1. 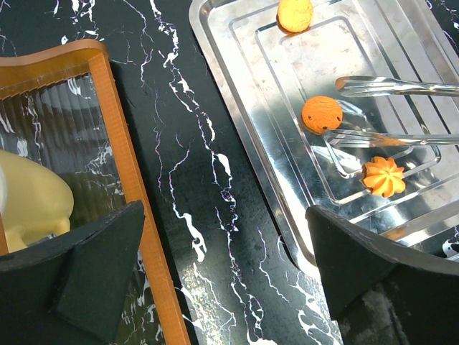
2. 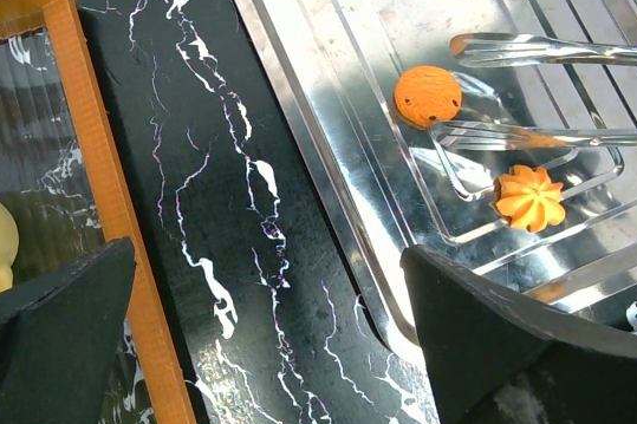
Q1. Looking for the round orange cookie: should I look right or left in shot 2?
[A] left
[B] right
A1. [B] right

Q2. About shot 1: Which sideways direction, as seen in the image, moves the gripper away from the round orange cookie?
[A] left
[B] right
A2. [A] left

